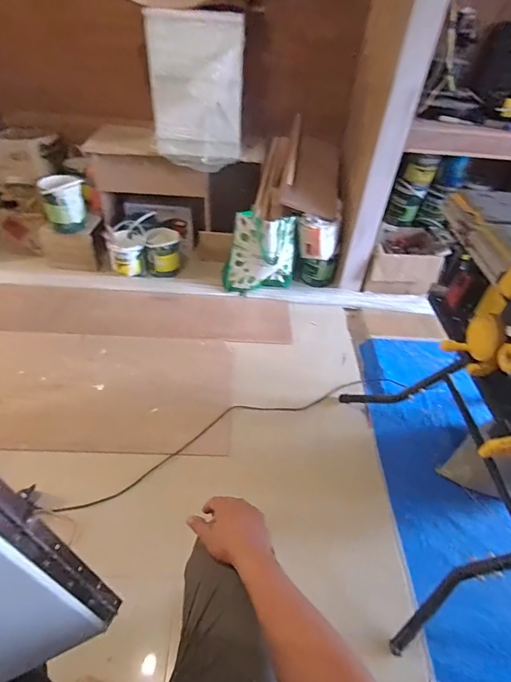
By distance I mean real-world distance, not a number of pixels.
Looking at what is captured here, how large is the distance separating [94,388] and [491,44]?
2290 millimetres

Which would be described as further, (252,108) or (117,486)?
(252,108)

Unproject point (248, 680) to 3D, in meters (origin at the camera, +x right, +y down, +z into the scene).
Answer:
(-0.009, 0.414, 0.465)

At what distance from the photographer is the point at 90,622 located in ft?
1.607

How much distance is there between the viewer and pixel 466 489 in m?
1.230

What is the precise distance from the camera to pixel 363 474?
1263mm

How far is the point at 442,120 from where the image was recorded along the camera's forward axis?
1.544m

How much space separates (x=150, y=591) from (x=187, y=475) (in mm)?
326

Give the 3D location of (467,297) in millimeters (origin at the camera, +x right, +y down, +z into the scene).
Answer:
(504, -104, 902)

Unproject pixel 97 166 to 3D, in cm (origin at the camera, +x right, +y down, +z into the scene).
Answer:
(-71.9, -79.4, 173.3)

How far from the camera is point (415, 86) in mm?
1358

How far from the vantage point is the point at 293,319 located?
1.818 metres

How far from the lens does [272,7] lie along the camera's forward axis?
61.64 inches

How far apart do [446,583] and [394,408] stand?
65.0cm

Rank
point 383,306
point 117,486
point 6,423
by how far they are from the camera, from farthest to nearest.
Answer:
1. point 383,306
2. point 6,423
3. point 117,486

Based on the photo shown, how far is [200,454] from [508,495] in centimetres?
88.7

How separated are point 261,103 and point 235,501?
1847mm

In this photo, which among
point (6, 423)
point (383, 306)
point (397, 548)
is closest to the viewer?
point (397, 548)

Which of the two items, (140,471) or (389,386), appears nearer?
(140,471)

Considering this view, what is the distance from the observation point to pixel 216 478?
1287 mm

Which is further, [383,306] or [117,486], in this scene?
[383,306]

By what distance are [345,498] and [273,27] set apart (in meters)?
1.901

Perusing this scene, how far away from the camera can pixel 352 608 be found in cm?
109.1
